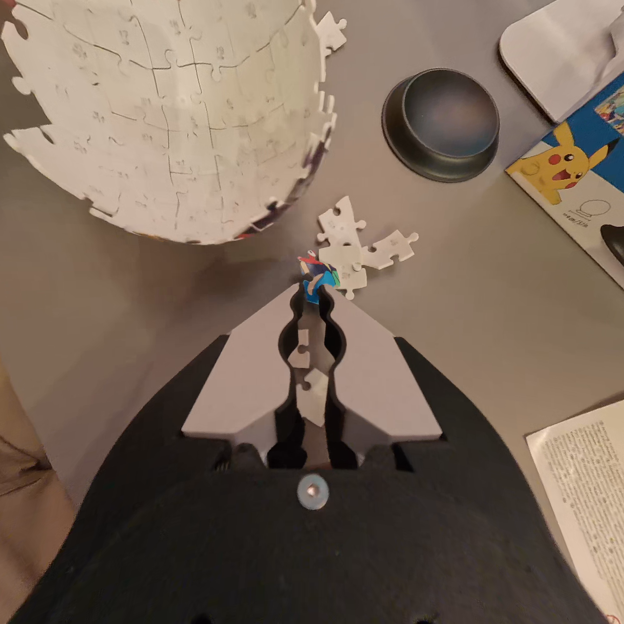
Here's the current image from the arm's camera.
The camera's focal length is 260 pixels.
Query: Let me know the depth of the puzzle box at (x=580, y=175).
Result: Roughly 16 cm.
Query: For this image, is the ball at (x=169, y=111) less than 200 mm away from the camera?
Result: yes
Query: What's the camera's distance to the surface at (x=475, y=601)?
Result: Maybe 4 cm.
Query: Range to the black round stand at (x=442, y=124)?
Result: Somewhere near 18 cm.
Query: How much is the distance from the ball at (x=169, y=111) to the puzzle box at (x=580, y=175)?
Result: It comes to 25 cm.
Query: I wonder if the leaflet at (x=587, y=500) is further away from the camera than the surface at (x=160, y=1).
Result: yes
